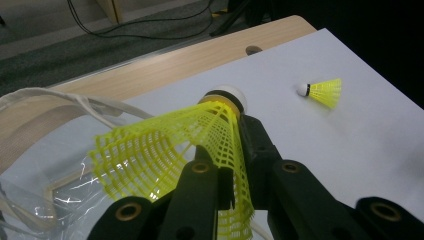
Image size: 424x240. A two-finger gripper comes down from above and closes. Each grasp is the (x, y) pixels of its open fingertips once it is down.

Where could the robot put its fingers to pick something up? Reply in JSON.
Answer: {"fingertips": [[305, 80], [341, 97]]}

